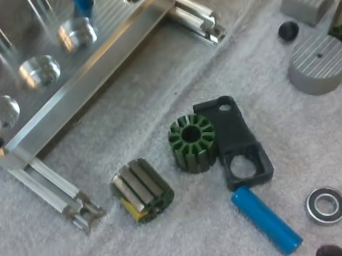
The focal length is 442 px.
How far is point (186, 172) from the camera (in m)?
0.401
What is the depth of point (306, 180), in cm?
38.3
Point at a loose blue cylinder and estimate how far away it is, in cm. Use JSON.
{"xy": [265, 219], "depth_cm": 35.9}
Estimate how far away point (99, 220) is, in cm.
39.2
